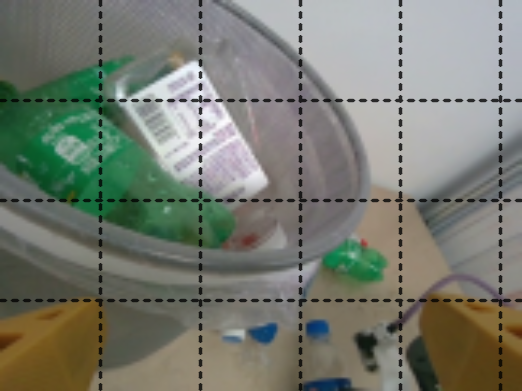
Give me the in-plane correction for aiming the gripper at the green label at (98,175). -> 2.9 inches to the left, 0.7 inches up.
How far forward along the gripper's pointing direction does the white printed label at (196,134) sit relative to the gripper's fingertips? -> Approximately 5.0 inches.
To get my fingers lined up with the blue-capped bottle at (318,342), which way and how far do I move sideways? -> 3.2 inches to the right.
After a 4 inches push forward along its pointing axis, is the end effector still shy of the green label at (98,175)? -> No.
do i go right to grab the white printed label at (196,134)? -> No.
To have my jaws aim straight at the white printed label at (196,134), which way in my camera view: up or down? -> Up.
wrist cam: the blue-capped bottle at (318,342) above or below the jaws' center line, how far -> 12.2 inches down.
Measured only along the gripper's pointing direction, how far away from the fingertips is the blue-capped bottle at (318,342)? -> Approximately 9.3 inches.
